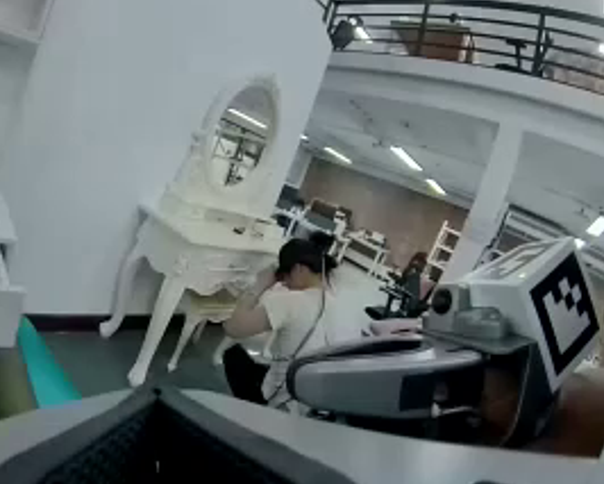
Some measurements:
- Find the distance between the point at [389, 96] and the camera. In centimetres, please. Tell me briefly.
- The camera is 421 centimetres from the point at [389, 96].
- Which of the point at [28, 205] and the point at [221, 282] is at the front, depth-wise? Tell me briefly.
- It looks like the point at [28, 205] is nearer.
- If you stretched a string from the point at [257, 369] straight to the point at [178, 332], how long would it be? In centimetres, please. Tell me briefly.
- That's roughly 66 centimetres.
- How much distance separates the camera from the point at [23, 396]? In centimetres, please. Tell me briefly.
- About 87 centimetres.
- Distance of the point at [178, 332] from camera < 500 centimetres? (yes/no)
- yes
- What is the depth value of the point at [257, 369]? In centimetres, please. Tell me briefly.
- Roughly 150 centimetres from the viewpoint.
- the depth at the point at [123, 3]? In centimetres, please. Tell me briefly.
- I'd say 106 centimetres.
